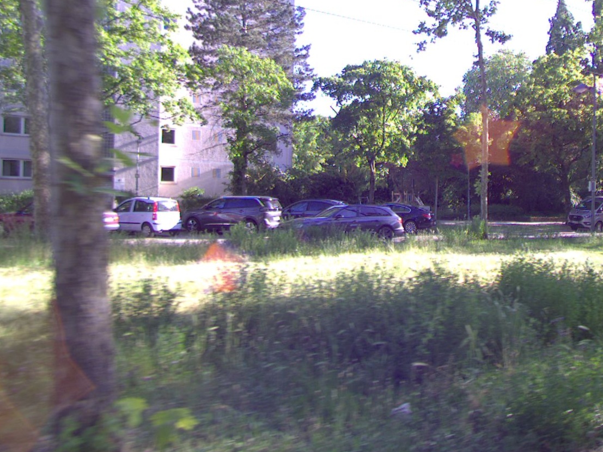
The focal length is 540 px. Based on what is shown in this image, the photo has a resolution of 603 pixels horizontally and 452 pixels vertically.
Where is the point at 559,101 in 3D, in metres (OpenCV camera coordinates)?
(16.86, -7.79, 32.81)

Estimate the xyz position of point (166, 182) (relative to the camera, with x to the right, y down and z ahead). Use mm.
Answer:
(-9914, -3230, 42100)

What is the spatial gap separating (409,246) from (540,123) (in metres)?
22.0

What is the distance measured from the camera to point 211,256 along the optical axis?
39.0 ft

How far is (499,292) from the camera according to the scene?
620 centimetres

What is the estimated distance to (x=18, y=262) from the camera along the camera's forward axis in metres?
10.5

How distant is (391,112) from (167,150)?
17.8 meters

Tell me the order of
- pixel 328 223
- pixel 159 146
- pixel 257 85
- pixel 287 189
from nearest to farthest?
1. pixel 328 223
2. pixel 257 85
3. pixel 287 189
4. pixel 159 146

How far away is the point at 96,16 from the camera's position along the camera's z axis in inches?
108

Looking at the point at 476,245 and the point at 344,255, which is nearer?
the point at 344,255

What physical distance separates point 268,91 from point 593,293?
24.5m

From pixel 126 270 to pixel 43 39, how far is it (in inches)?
298

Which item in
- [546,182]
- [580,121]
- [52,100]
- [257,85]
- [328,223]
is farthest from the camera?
[546,182]

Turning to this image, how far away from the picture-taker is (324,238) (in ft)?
48.5

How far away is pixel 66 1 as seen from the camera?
252 centimetres

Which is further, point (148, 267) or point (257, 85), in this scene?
point (257, 85)

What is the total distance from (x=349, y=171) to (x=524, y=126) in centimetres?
1230

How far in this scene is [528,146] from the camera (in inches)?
1377

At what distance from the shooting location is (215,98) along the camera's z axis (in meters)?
35.0

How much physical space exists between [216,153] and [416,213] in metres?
22.1

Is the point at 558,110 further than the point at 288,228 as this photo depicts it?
Yes

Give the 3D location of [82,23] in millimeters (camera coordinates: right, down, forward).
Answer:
(-979, -888, 2552)

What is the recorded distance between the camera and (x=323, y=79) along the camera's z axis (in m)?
30.5
